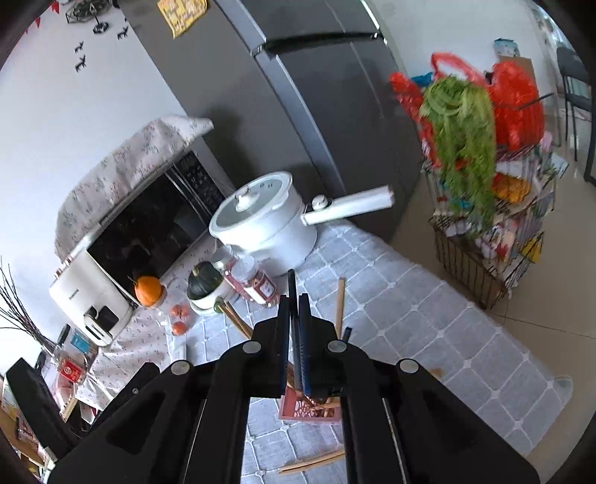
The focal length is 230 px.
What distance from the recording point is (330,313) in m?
0.42

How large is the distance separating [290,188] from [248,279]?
213mm

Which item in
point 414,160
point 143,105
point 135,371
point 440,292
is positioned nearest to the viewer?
point 440,292

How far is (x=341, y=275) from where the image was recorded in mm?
474

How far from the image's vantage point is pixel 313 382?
2.70 inches

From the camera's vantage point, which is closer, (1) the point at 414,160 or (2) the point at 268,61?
(2) the point at 268,61

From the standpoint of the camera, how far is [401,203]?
90.5 cm

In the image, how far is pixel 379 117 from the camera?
0.72 m

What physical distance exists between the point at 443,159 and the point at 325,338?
33.0 centimetres

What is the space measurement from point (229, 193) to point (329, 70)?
20.56 inches

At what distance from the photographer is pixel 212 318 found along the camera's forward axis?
565 millimetres

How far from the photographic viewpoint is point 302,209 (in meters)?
0.53

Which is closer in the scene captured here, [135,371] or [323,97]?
[323,97]

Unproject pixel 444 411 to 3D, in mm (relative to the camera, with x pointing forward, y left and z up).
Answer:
(47, -48, -52)

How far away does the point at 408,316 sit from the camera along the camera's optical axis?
0.34 m

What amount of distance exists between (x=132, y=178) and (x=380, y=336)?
0.69m

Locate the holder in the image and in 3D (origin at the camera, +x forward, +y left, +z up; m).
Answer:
[298,410], at (0.230, -0.005, -0.201)

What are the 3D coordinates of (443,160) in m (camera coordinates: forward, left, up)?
(0.278, -0.226, 0.131)
